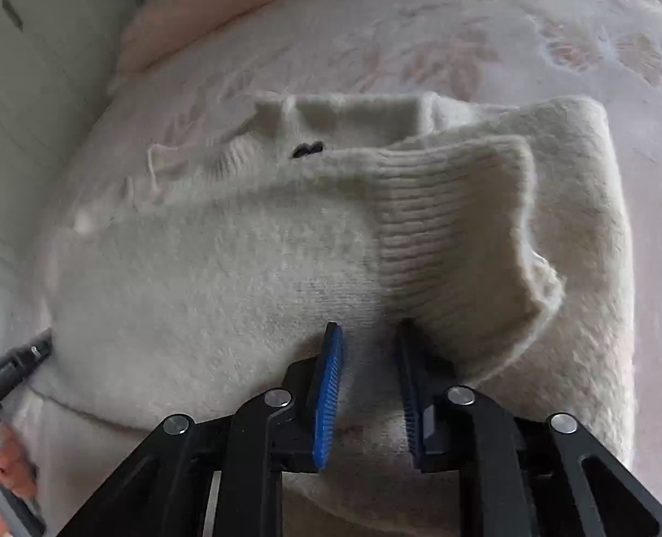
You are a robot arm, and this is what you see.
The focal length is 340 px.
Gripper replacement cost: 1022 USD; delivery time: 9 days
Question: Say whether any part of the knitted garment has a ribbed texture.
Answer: Yes, it does.

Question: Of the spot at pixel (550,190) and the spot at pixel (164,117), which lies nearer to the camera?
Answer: the spot at pixel (550,190)

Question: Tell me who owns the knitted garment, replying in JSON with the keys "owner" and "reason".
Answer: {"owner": null, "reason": "The photo can't show who owns the garment."}

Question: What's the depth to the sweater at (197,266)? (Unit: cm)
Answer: around 16.4 cm

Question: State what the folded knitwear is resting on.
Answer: The folded knitwear is on top of a pale pink patterned bed cover.

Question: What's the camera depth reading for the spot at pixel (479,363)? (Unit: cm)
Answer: around 8.9 cm

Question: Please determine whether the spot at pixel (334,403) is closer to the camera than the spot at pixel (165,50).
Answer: yes

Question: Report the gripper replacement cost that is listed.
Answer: 1022 USD

